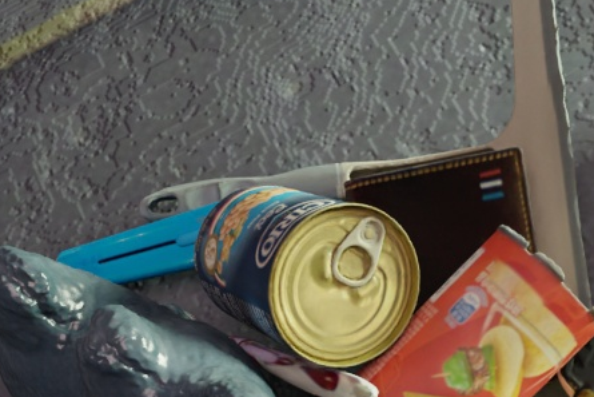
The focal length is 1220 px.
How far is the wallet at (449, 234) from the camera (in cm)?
63.4
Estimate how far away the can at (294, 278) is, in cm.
60.4
